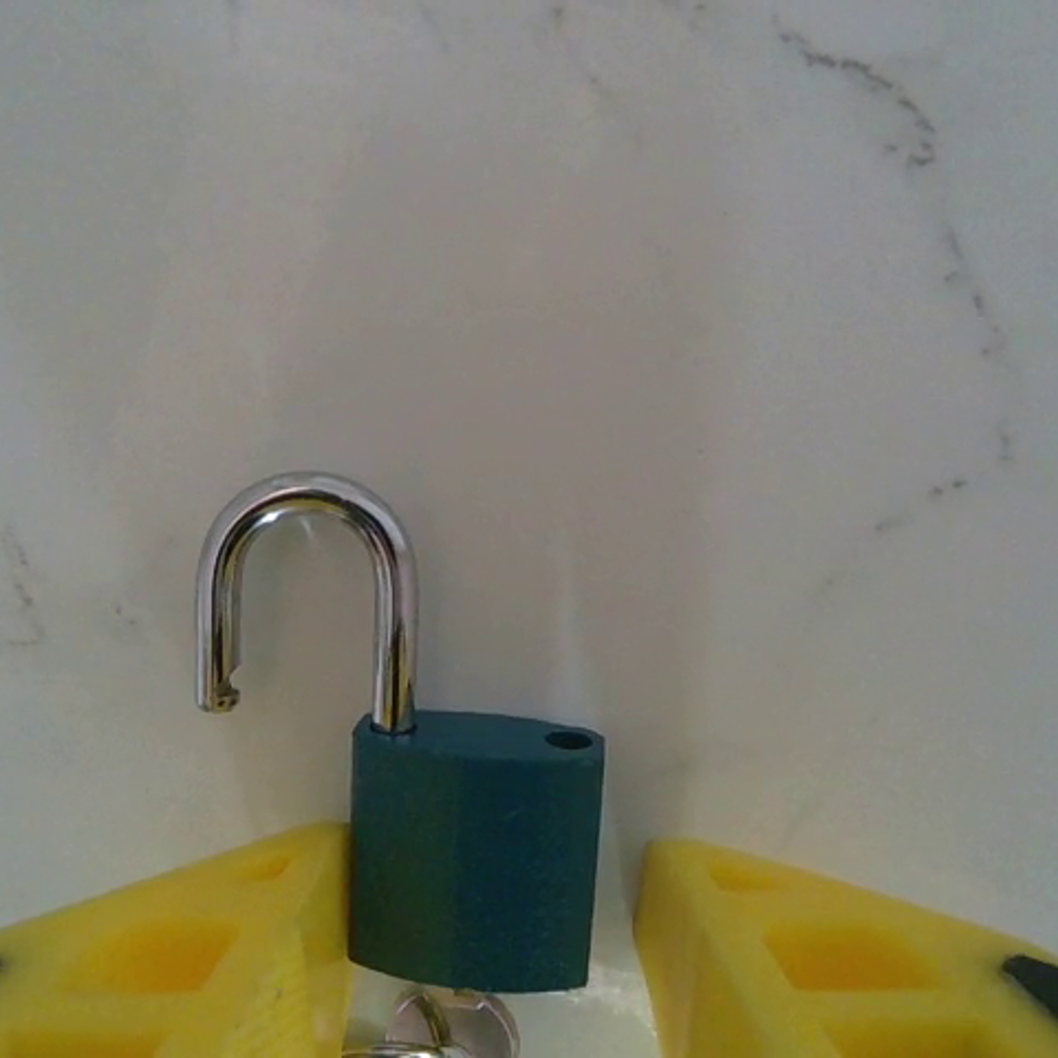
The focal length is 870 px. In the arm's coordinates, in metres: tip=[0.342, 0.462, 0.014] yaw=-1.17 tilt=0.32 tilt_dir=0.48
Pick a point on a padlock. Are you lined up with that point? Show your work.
Padlock: pixel (477, 805)
Spot straight below the gripper: (503, 871)
Gap right in the picture ≈ -0.003 m
Gap up in the picture ≈ 0.012 m
Picture right, in the arm's axes = (cos(yaw), sin(yaw)) = (cos(-1.17), sin(-1.17)) = (0.390, -0.921)
Picture up, in the arm's axes = (-sin(yaw), cos(yaw)) = (0.921, 0.390)
Move = gap right × picture right + gap up × picture up = -0.003 × (0.390, -0.921) + 0.012 × (0.921, 0.390) = (0.010, 0.007) m
Goal = tip + move = (0.342, 0.462) + (0.010, 0.007) = (0.352, 0.469) m
Distance to move = √(0.010² + 0.007²) = 0.012 m
Lined up (within 0.02 m)? 0.012 < 0.02, so yes
